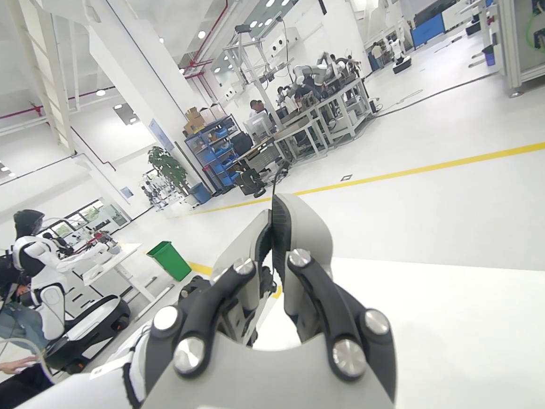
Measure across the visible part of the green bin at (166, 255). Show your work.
Actual size: about 50.0 cm
Edges: (156, 245), (187, 274)
Size in pixels = sqrt((187 - 156)^2 + (274 - 245)^2) = 42 px
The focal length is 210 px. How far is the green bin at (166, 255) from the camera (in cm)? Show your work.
Depth = focal length * actual size / size in pixels = 210 * 50.0 / 42 = 250.0 cm
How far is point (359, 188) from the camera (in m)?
2.224
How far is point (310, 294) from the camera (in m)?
0.080
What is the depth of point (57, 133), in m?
6.598
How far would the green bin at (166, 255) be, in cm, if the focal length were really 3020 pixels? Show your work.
Depth = focal length * actual size / size in pixels = 3020 * 50.0 / 42 = 3595.2 cm
